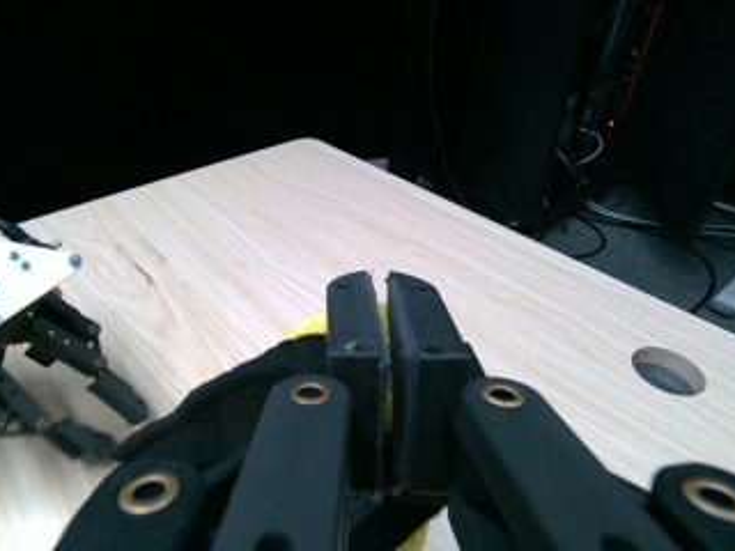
Which is nearest the camera out of the surface at 164,246 and the surface at 320,166?
the surface at 164,246
Which is nearest the camera out of the surface at 472,453 and the surface at 432,253?
the surface at 472,453
Which is nearest the camera out of the surface at 600,386 and the surface at 540,317?
the surface at 600,386
I want to know how far the surface at 488,255 is from the camera.
51.1cm
Between the surface at 320,166 and the surface at 600,386, how far is it?
43.5cm
